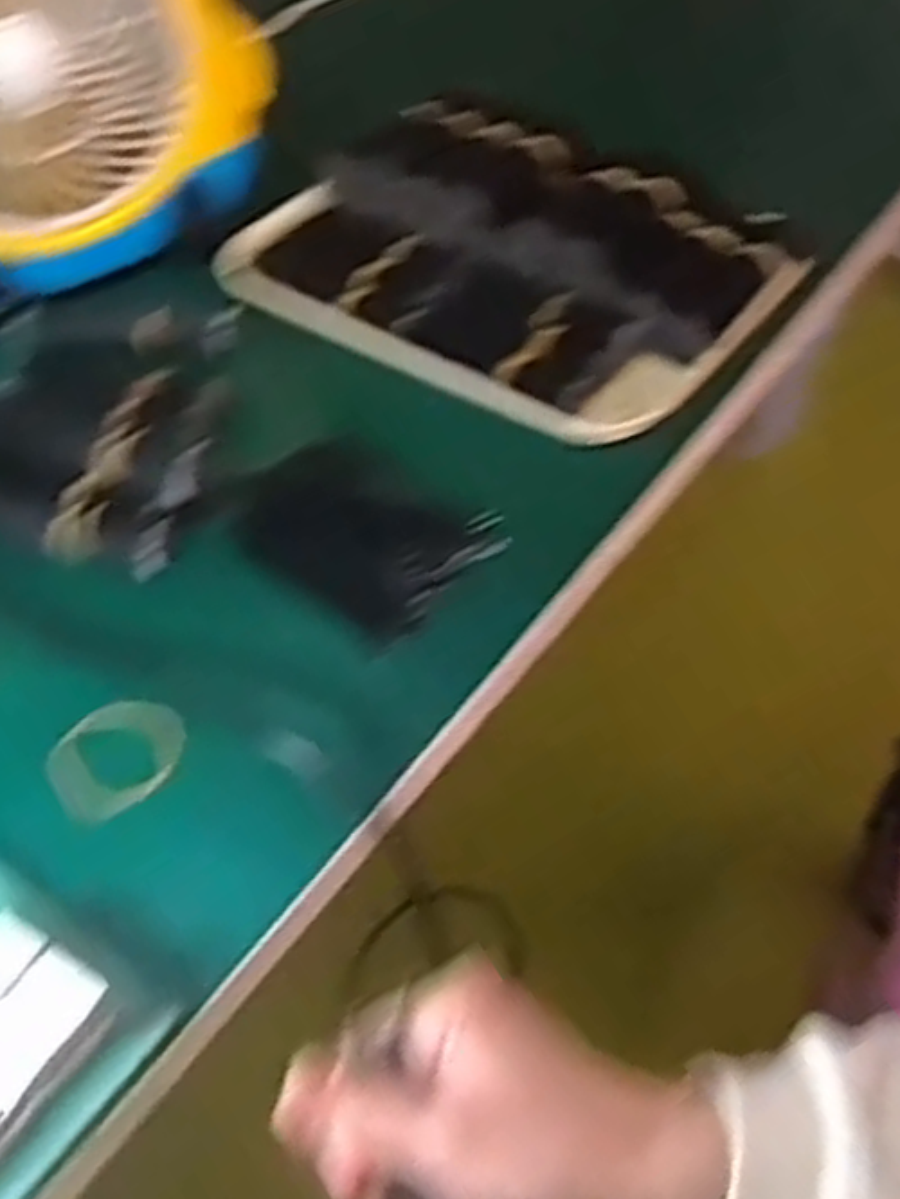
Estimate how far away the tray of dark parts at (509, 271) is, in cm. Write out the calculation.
Edge pixels: (213, 267), (810, 259)
True size ≈ 34.7 cm
Size in the image = sqrt((810 - 213)^2 + (267 - 259)^2) = 597 px
Focal length ≈ 1210 px
Distance = focal length * true size / size in the image = 1210 * 34.7 / 597 = 70.3 cm
